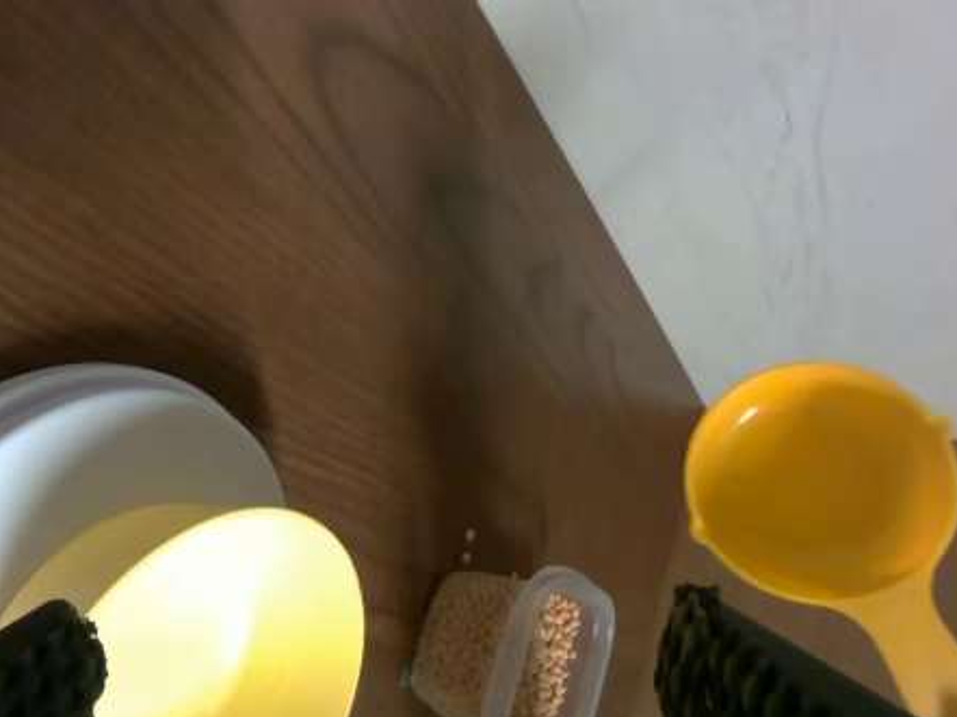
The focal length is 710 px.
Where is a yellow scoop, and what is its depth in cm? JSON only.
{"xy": [821, 464], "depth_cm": 20.0}
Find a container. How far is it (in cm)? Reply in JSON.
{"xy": [514, 648], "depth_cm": 37.9}
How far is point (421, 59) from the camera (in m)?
0.355
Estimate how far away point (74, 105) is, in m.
0.220
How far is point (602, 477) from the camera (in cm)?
66.1
